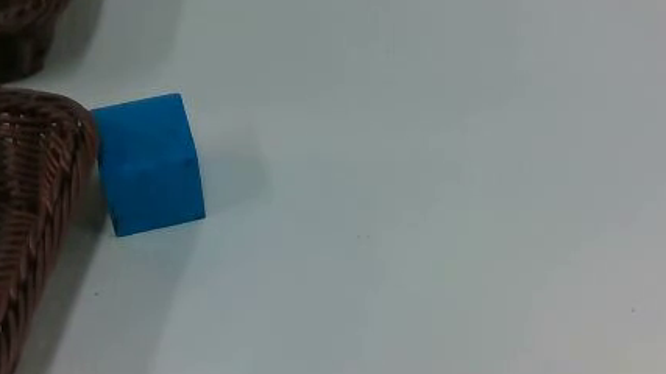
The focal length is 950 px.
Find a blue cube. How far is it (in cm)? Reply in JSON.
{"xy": [148, 162], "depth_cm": 46.9}
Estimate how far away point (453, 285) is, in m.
0.473
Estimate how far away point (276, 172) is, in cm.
52.7
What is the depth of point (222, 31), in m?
0.607
